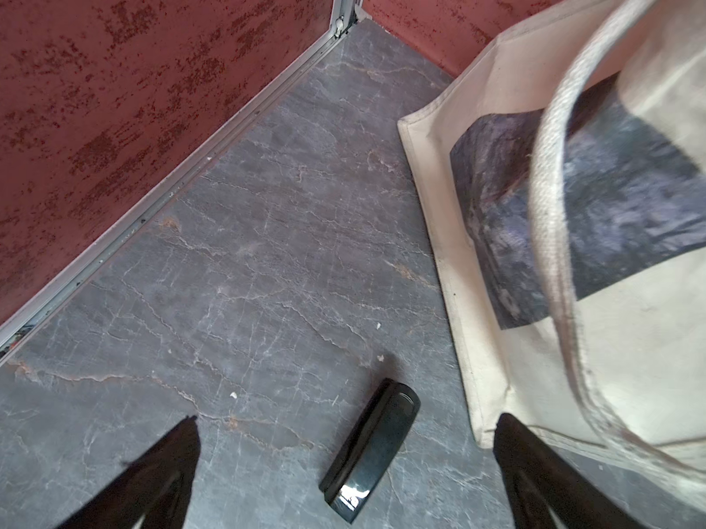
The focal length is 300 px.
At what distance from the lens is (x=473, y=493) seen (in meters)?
0.271

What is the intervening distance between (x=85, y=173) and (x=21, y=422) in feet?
0.622

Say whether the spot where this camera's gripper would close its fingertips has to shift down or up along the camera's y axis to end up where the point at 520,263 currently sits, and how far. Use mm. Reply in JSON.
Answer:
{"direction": "up", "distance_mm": 51}

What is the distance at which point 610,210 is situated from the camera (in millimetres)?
166

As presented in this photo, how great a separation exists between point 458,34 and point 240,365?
500mm

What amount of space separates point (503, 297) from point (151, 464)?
0.743 ft

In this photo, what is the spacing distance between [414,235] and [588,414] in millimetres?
234

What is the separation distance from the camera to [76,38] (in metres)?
0.197

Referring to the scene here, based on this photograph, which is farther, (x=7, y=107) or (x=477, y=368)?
(x=477, y=368)

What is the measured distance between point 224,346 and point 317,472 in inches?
5.02

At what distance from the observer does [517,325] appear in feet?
0.742

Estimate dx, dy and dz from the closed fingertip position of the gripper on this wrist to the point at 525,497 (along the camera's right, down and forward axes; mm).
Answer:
(50, 10, -11)

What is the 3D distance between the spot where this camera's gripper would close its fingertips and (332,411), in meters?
0.187

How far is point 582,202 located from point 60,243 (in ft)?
1.369

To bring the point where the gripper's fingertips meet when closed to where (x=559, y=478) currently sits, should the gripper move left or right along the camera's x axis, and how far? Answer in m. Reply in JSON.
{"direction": "right", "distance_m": 0.050}

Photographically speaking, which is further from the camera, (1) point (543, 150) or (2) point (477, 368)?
(2) point (477, 368)

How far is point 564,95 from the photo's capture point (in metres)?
0.154

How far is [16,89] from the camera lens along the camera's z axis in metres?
0.184

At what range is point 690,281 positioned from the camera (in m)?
0.158

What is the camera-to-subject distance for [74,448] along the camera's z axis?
0.217 meters

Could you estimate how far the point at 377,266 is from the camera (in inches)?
12.69

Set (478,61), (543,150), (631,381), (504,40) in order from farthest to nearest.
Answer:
(478,61) → (504,40) → (631,381) → (543,150)

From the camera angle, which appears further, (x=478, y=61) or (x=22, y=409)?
(x=478, y=61)

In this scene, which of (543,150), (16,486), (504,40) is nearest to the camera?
(543,150)

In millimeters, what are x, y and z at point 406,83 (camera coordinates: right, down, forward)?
(75, -240, 423)

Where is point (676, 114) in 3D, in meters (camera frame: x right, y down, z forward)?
(0.139, -0.060, 0.131)

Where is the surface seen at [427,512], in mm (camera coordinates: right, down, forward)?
(64, 199, 258)
